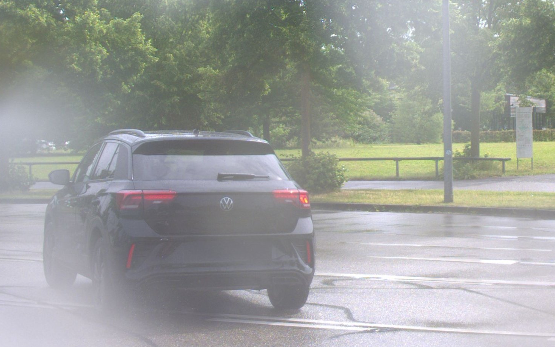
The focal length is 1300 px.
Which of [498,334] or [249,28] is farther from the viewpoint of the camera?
[249,28]

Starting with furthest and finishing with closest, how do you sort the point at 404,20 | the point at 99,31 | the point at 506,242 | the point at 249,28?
the point at 99,31 > the point at 249,28 > the point at 404,20 > the point at 506,242

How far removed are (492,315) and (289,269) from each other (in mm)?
2150

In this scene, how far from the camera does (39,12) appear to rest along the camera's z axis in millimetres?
35813

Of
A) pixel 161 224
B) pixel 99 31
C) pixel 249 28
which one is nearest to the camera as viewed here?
pixel 161 224

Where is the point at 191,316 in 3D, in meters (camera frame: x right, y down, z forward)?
(-0.65, 1.07, 9.79)

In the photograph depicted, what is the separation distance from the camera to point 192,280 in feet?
32.2

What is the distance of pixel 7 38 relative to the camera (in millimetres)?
37857

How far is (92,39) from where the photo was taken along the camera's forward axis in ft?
123

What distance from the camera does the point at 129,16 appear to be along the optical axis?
44.3 m

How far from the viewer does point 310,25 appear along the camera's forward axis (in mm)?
32392

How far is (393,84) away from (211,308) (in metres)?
24.3

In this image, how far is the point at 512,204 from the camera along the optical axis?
27.9 metres

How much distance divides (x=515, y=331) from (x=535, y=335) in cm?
16

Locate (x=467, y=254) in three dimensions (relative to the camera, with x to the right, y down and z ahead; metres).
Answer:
(2.51, 1.06, 17.10)

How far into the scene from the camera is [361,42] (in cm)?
3169

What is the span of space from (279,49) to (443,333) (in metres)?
22.8

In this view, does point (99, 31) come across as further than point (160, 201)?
Yes

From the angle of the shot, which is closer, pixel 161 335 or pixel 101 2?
pixel 161 335

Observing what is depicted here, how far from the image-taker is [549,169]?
40.7 m

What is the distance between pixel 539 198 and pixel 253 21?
27.3 ft

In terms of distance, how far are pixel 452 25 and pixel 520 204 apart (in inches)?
230

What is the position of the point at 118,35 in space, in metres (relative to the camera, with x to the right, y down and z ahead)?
(-4.70, -4.03, 38.36)
